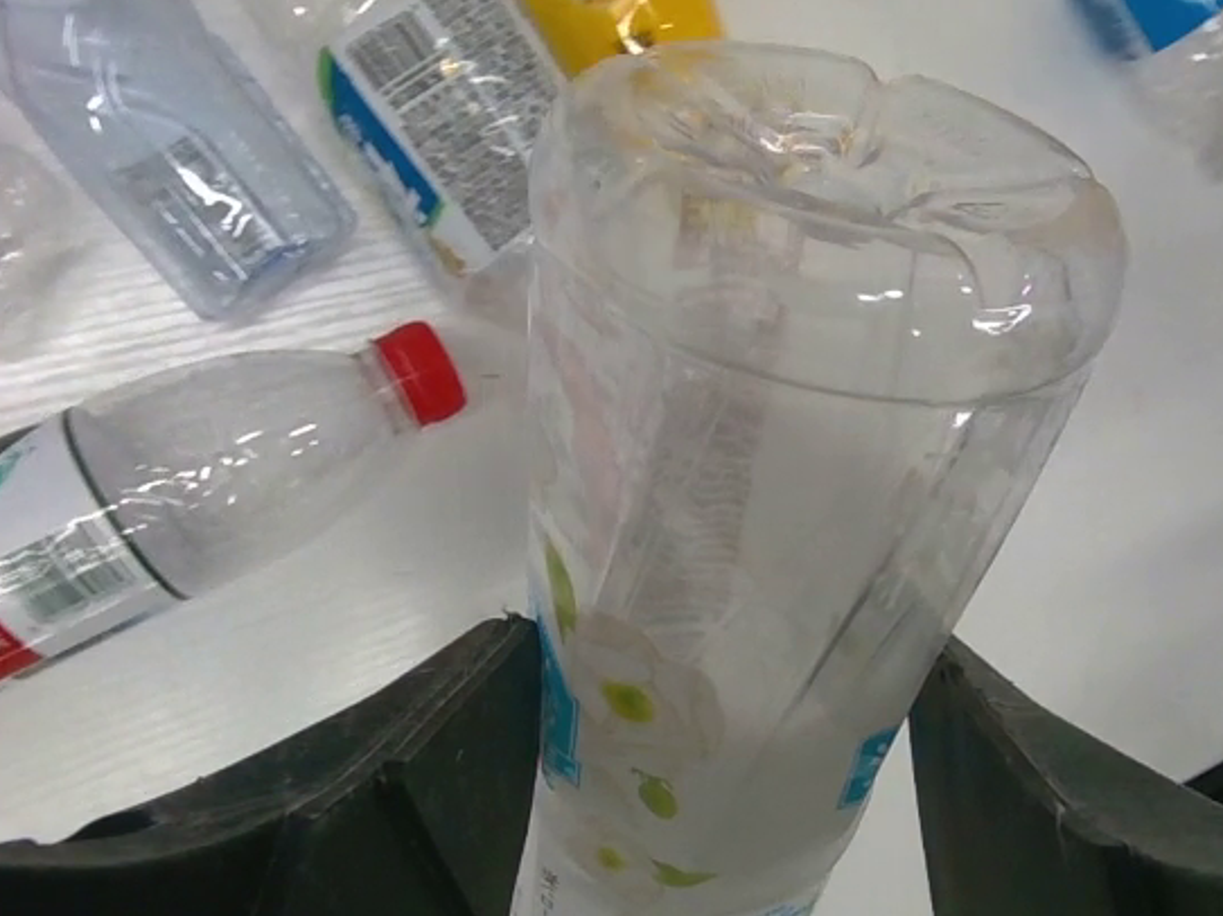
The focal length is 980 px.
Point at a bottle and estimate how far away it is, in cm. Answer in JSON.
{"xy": [113, 511], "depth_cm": 25.9}
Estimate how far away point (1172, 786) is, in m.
0.084
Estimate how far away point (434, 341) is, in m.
0.306
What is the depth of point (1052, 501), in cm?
46.3
